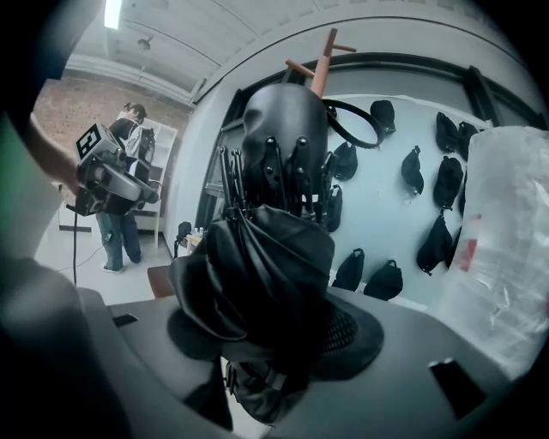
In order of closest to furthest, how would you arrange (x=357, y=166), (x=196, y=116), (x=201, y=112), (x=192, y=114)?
1. (x=357, y=166)
2. (x=201, y=112)
3. (x=196, y=116)
4. (x=192, y=114)

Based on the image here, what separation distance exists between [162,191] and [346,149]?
2.700 meters

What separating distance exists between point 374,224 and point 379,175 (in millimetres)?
267

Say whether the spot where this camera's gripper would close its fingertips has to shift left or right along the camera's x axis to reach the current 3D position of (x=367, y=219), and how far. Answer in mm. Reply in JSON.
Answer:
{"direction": "right", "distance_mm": 498}

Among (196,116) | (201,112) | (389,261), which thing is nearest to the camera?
(389,261)

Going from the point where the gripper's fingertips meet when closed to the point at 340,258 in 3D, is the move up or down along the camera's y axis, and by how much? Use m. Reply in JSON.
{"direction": "down", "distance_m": 0.167}

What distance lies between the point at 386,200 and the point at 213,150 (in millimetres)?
1898

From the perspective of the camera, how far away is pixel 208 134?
1401 mm

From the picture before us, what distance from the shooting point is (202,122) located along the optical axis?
129.3 centimetres

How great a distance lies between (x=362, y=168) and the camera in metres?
0.624

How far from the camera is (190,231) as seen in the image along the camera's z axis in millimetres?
1367

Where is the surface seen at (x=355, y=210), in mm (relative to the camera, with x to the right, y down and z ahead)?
(442, -49, 641)

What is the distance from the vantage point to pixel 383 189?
21.81 inches

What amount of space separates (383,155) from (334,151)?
290mm

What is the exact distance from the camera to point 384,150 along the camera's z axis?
54.4 centimetres

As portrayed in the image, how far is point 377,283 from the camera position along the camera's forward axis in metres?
0.501

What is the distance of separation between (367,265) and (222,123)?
2172 millimetres

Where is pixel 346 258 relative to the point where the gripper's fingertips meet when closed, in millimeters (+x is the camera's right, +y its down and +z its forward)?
(402, 163, 541)

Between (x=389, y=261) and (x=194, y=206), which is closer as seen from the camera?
(x=389, y=261)

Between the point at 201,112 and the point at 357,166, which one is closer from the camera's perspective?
the point at 357,166

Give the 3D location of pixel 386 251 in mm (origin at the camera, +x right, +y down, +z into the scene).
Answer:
(567, 164, 528)

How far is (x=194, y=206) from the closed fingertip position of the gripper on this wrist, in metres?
1.821

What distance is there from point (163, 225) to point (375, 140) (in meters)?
3.045

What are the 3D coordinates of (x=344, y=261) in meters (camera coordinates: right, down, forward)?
(0.368, 0.224, 0.618)

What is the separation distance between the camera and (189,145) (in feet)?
4.851

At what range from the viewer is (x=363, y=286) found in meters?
0.572

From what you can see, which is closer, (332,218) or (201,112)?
(332,218)
